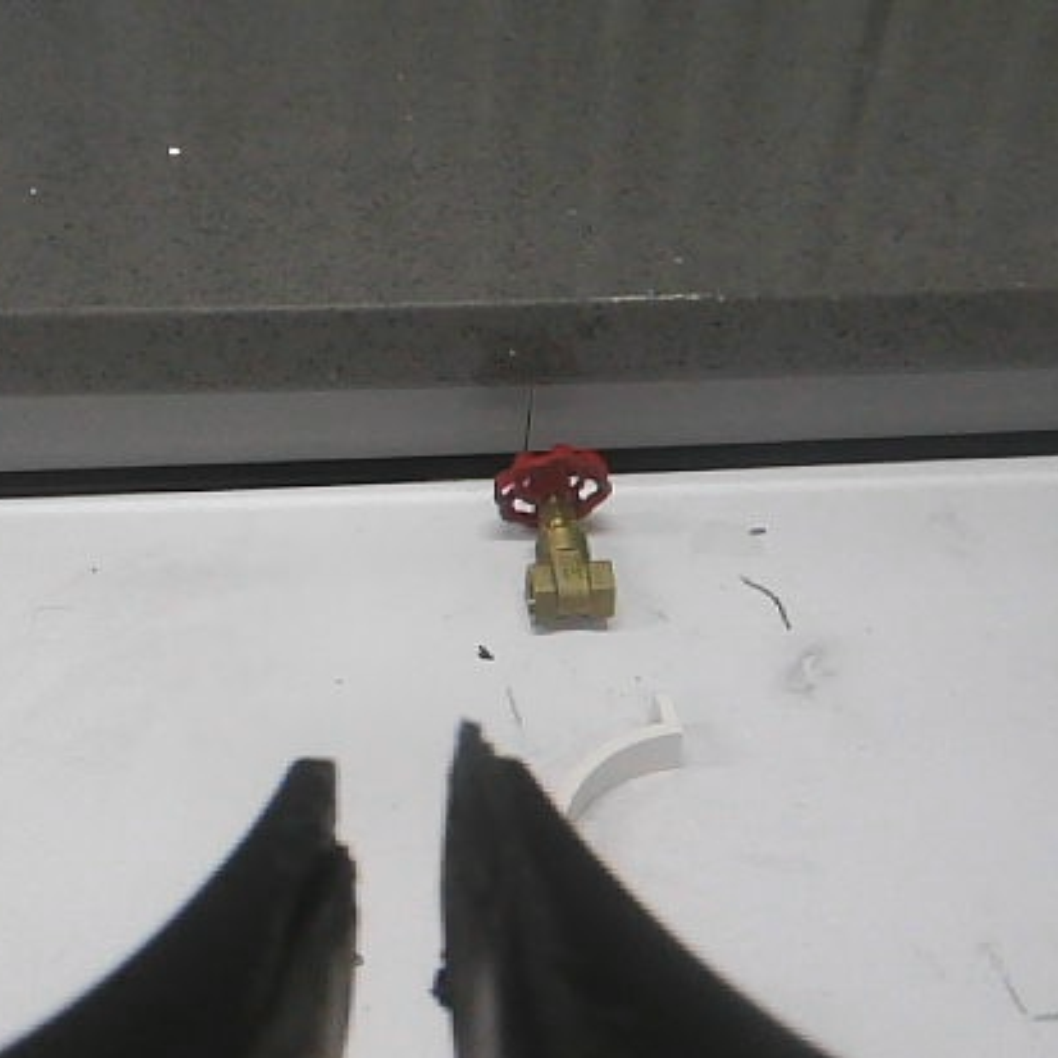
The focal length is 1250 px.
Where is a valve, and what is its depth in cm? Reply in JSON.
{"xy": [552, 488], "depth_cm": 53.6}
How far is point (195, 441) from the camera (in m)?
0.576
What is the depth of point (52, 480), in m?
0.587
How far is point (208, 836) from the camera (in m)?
0.440
